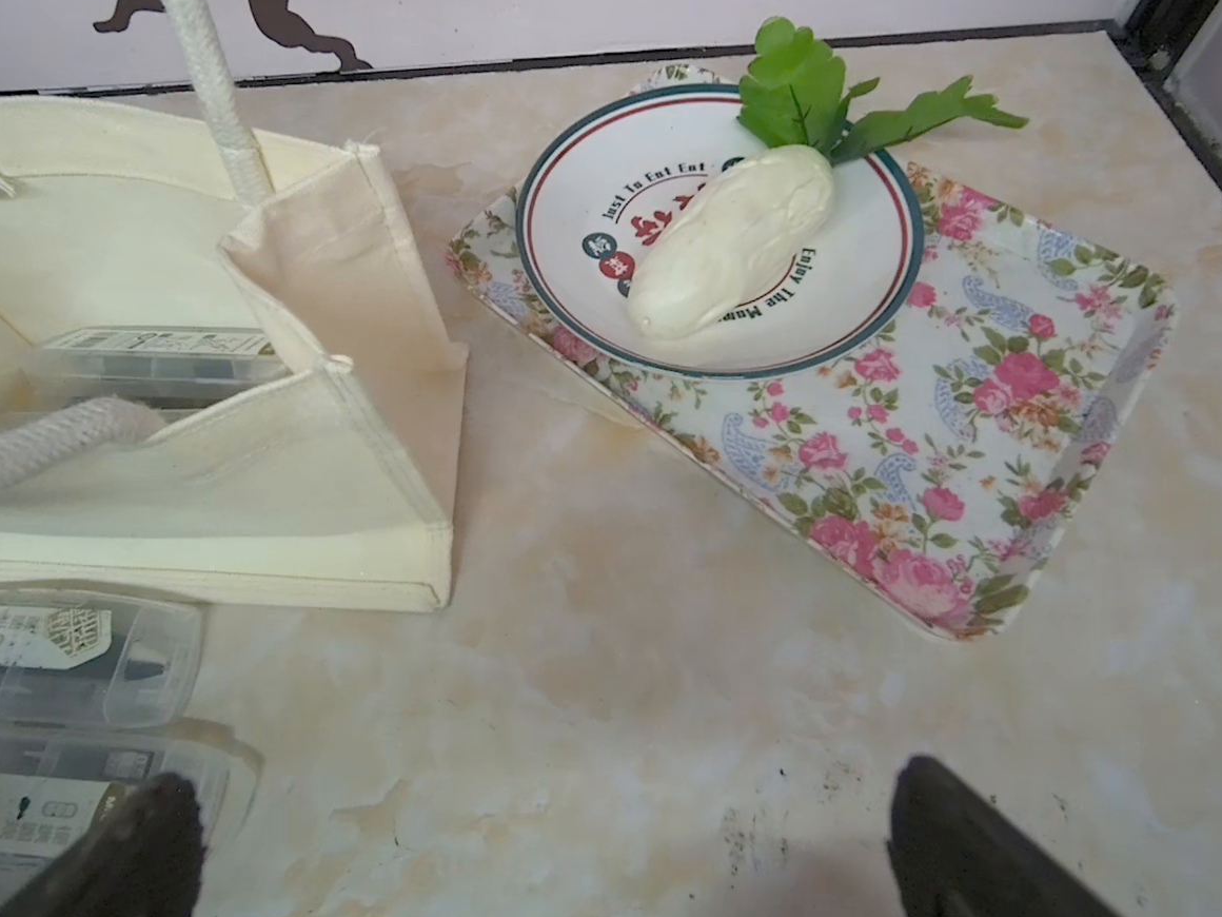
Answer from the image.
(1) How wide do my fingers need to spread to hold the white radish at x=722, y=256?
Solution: roughly 5 cm
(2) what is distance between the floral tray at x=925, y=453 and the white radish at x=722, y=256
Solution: roughly 12 cm
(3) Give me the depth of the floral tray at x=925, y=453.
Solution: roughly 31 cm
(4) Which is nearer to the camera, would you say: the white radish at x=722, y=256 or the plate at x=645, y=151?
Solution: the white radish
